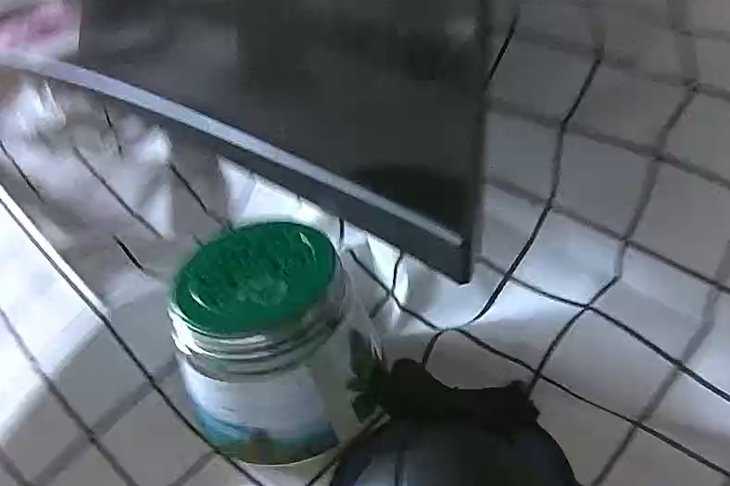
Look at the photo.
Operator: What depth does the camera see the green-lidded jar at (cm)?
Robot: 22.8 cm
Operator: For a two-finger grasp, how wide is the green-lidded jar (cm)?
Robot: 6.9 cm
